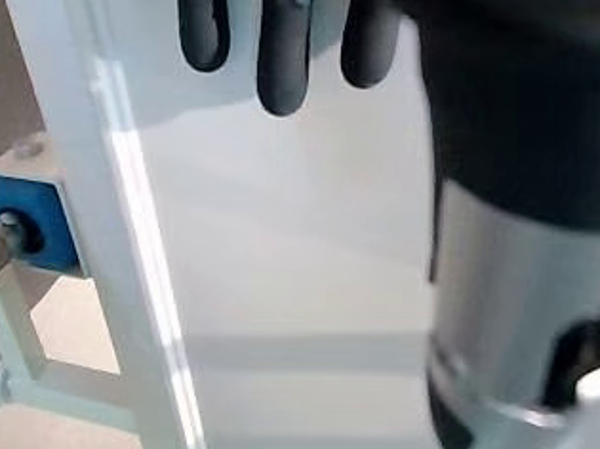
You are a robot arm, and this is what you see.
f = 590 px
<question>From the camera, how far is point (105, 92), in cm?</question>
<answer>It's about 18.8 cm away.</answer>
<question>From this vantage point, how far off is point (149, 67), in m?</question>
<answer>Maybe 0.181 m.</answer>
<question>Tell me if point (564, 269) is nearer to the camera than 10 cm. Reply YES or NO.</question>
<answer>YES</answer>
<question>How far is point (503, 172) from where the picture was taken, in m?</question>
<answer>Its depth is about 0.065 m.</answer>
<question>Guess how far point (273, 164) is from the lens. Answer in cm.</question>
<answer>Roughly 18.9 cm.</answer>
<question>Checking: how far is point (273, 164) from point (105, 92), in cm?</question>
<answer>The distance is about 5.9 cm.</answer>
